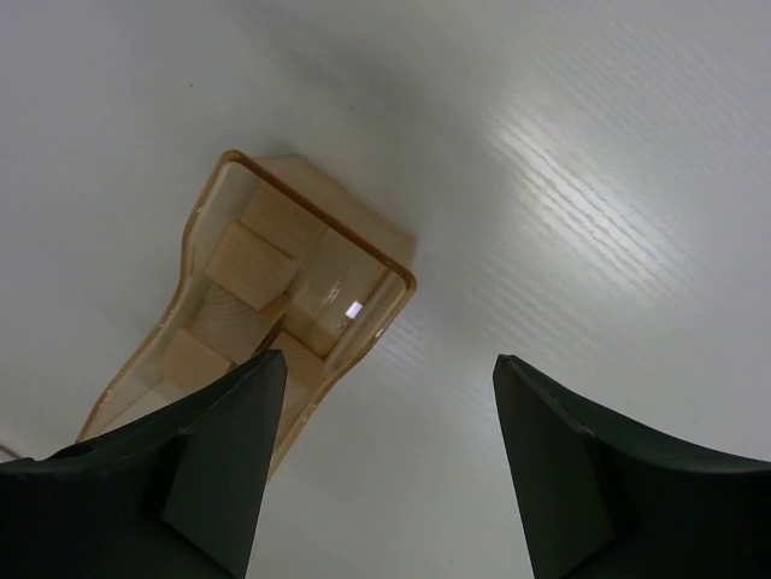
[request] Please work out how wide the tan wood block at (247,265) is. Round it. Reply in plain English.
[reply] The tan wood block at (247,265): about 3 cm.
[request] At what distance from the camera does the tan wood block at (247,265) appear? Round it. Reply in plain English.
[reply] That's 20 cm.
